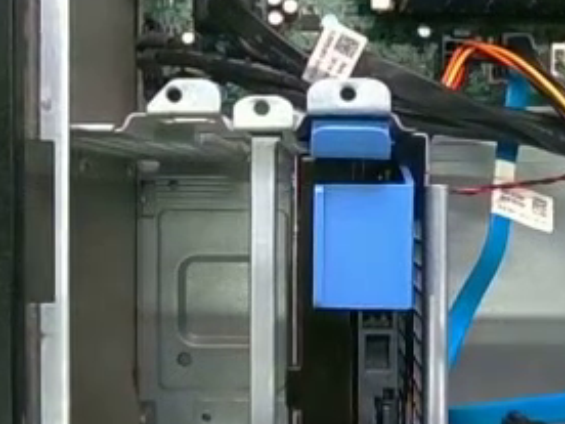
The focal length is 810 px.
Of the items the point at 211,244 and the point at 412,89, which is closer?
the point at 412,89

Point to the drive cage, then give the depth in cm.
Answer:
(195, 107), 17.0 cm

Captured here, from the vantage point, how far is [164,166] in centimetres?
32.5

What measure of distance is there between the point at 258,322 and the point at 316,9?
0.168 meters

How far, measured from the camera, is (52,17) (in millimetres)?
163

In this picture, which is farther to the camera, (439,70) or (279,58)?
(439,70)

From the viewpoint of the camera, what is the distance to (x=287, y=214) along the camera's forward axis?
178 mm

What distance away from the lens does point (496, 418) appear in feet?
0.712

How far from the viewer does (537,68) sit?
26.1 cm

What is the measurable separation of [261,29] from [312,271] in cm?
10.6

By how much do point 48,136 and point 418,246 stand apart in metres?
0.082

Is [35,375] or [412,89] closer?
[35,375]

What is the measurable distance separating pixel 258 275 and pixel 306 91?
0.091m

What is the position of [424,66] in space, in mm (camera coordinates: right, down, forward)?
(54, -55, 303)

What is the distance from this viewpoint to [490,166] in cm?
28.6

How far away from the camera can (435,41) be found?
301 millimetres

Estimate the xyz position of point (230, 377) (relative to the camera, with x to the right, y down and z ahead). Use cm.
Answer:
(-2.0, 6.6, 32.7)

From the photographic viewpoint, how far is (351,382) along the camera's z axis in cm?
17.6
